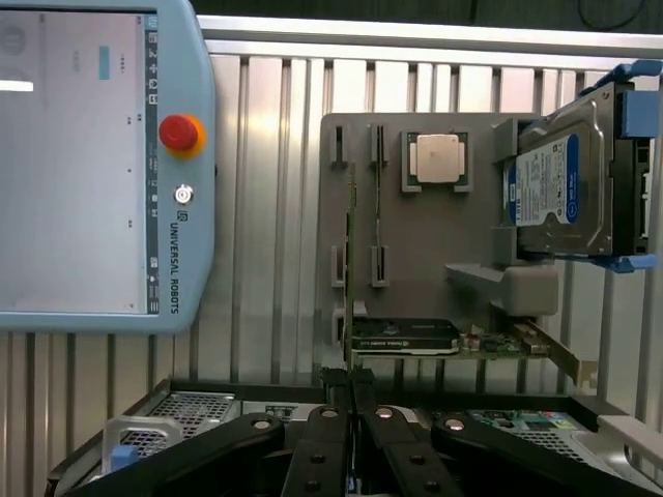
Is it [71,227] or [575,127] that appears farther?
[71,227]

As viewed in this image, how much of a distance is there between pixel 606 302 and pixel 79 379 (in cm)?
52.0

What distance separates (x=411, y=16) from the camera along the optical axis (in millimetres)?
1238

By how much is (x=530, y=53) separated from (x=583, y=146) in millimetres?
186

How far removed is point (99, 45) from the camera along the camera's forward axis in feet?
1.14

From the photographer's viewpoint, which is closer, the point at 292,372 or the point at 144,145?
the point at 144,145

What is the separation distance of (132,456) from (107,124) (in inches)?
10.63

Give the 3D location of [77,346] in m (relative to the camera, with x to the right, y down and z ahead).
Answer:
(-0.248, 0.091, 0.396)

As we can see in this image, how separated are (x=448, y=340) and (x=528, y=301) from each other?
8.2 centimetres

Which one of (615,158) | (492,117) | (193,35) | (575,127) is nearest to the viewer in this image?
(615,158)

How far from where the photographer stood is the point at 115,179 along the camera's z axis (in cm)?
35.5

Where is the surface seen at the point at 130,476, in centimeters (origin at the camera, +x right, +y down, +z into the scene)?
(-3.8, 4.3, 7.7)

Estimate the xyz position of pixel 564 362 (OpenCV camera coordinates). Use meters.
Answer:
(0.165, 0.077, 0.285)

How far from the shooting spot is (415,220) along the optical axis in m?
0.38

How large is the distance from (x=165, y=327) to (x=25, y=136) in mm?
208

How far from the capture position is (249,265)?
0.39 m

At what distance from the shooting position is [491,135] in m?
0.38

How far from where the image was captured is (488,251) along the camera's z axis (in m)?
0.38

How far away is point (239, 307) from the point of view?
1.279ft

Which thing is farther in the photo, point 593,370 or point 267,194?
point 267,194

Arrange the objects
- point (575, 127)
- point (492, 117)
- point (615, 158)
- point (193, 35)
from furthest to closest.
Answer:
point (492, 117)
point (193, 35)
point (575, 127)
point (615, 158)

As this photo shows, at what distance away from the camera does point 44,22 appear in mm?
345

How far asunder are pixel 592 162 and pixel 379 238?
0.580ft
